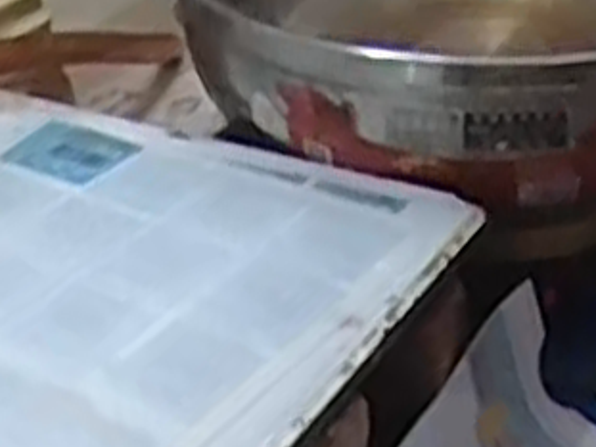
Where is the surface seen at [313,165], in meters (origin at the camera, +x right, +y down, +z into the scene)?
(0.007, -0.026, 0.613)

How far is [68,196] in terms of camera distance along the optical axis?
2.014ft

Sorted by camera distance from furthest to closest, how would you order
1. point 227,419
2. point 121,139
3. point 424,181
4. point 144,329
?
point 121,139, point 424,181, point 144,329, point 227,419

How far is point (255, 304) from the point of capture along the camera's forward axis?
1.725 ft

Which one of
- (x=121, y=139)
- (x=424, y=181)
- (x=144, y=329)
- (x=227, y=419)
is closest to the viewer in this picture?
(x=227, y=419)

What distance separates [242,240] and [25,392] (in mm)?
113

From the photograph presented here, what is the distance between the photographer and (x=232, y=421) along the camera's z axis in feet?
1.55

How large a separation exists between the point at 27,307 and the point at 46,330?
0.061ft

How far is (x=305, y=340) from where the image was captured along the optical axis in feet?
1.66

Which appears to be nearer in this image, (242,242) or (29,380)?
(29,380)

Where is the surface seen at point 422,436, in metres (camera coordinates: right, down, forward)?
(0.051, 0.087, 0.549)

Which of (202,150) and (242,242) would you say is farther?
(202,150)

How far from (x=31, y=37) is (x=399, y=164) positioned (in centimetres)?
25.6

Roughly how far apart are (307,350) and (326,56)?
14.7 centimetres

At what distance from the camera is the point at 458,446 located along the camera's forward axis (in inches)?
22.79

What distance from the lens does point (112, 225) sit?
58.9cm

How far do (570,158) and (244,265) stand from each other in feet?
0.50

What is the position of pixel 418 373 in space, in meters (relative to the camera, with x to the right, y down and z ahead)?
(0.048, 0.060, 0.536)

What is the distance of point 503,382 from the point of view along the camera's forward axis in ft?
1.99

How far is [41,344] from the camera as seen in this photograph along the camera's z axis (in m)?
0.52

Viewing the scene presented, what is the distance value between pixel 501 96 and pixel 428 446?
151 millimetres

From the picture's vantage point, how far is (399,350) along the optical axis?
0.52 meters
